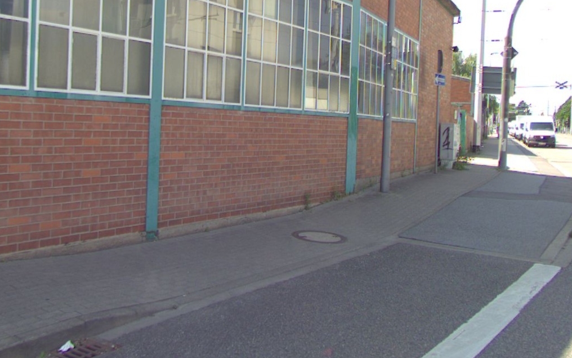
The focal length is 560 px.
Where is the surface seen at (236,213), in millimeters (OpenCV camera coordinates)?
(-711, 476, 8061)

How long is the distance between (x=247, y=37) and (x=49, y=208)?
3.92 metres

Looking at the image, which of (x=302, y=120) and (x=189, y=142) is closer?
(x=189, y=142)

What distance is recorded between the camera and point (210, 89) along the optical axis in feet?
25.6

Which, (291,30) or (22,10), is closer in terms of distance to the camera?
(22,10)

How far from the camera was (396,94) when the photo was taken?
44.0 feet

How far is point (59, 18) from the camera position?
221 inches

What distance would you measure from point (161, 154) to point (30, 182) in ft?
5.84

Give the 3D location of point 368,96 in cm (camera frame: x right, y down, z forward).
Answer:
(163, -160, 1164)

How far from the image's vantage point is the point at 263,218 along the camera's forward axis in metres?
8.55

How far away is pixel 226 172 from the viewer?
7781mm

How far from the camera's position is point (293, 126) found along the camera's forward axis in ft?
29.9

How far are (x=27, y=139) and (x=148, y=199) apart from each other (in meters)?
1.79

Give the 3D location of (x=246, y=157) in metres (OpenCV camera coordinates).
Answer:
(-0.58, -0.30, 8.14)

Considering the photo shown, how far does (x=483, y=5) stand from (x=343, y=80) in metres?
23.4

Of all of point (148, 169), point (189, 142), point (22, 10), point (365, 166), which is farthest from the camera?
point (365, 166)

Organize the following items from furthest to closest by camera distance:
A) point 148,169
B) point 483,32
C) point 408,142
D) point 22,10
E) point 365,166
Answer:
point 483,32, point 408,142, point 365,166, point 148,169, point 22,10

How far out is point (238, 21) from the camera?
7857mm

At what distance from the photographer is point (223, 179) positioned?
7.74 metres

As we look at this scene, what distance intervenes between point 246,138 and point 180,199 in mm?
1529

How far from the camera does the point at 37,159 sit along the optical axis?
5264mm

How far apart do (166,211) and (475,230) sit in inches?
178

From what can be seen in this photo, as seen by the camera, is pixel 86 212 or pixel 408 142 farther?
pixel 408 142
